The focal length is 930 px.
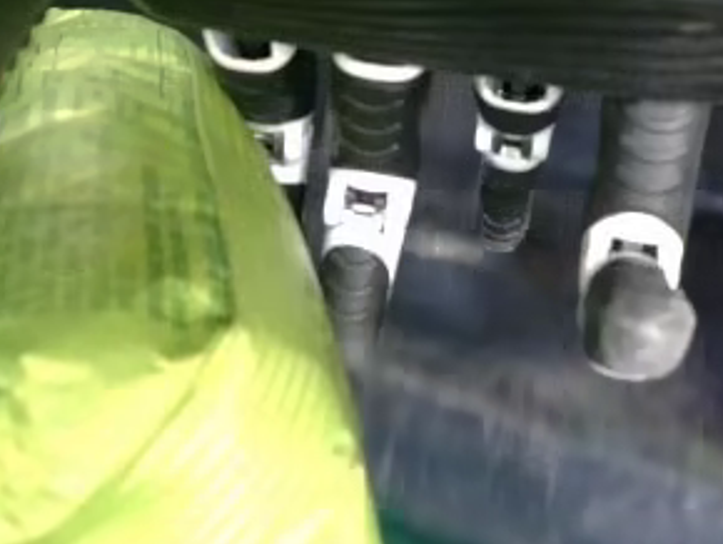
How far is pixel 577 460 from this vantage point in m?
0.20

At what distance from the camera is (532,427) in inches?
8.17

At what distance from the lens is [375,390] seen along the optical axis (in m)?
0.23

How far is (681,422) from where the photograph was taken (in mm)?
208

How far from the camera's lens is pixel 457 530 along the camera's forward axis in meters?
0.22

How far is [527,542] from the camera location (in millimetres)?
207

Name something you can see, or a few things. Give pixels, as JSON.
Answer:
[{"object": "biscuit packet", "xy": [118, 435]}]

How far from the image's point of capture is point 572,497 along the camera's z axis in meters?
0.20
